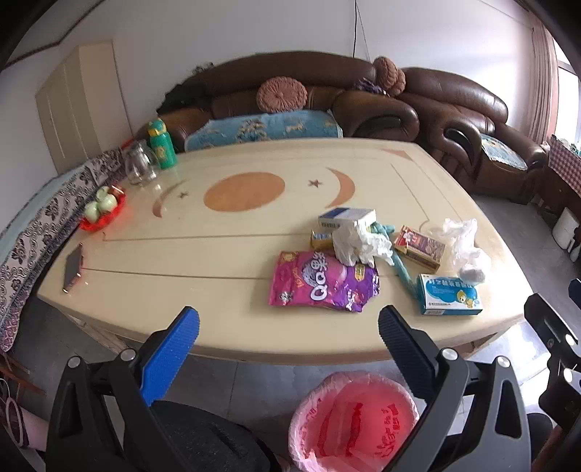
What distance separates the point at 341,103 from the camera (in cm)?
118.3

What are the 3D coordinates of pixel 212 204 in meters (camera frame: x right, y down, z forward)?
(-0.182, -0.097, 0.511)

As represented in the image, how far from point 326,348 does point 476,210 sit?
53.0 cm

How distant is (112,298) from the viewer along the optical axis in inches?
12.84

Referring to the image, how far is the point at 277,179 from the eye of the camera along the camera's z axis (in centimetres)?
56.8

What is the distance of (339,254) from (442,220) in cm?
28.8

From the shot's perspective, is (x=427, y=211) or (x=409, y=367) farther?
(x=427, y=211)

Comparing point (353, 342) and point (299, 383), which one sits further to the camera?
point (299, 383)

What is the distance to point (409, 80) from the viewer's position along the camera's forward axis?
4.129 ft

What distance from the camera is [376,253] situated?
12.16 inches

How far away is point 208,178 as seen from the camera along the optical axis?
0.622m

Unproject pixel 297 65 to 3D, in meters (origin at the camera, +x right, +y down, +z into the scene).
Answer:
(0.075, -1.369, 1.291)

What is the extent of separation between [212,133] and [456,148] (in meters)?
1.550

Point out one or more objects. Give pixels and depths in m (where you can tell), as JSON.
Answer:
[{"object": "blue medicine box", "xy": [450, 299], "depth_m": 0.254}, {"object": "pink-purple snack bag", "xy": [322, 285], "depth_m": 0.300}, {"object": "cream table", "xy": [225, 261], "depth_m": 0.375}, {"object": "glass jug", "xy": [139, 168]}, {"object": "phone", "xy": [73, 267]}, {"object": "clear plastic bag", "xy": [463, 247]}]

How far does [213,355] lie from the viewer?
0.904ft

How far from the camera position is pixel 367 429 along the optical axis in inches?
16.74

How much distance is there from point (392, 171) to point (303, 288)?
479 millimetres

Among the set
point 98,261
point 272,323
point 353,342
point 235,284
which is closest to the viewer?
point 353,342
